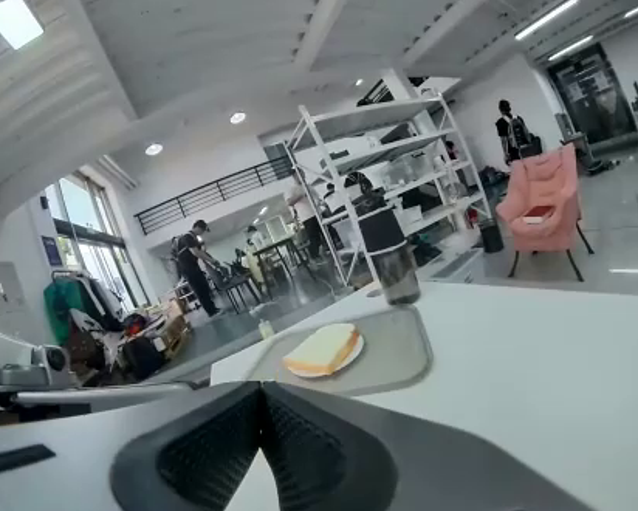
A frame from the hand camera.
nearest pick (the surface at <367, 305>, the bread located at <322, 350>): bread located at <322, 350>
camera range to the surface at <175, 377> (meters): 1.829
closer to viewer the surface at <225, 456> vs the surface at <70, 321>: surface at <225, 456>
